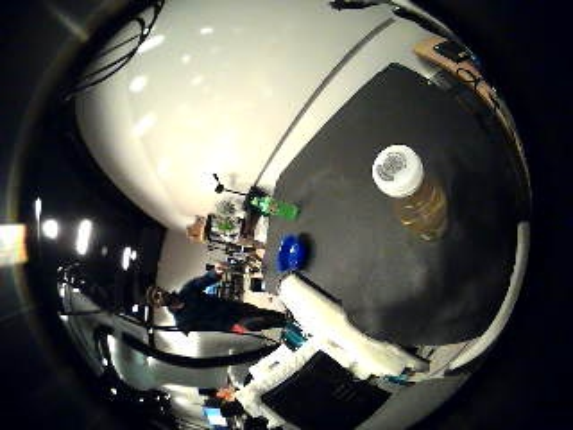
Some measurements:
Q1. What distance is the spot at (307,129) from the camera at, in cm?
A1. Around 76.2 cm.

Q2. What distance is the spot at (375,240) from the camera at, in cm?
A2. Around 29.0 cm.

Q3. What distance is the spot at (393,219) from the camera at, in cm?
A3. Around 26.2 cm.

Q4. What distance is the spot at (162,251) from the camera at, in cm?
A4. Around 393.7 cm.

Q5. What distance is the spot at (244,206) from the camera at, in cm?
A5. Around 182.8 cm.

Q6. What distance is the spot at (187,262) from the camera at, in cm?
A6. Around 425.1 cm.

